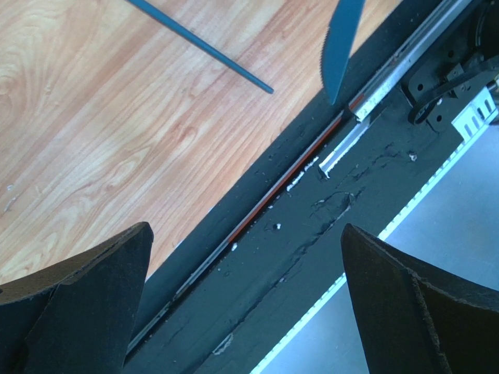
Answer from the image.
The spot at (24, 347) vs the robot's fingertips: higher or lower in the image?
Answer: Lower
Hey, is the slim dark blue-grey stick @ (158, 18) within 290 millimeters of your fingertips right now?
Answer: Yes
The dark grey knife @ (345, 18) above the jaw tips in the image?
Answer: Yes
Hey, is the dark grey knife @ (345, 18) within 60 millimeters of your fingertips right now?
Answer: No
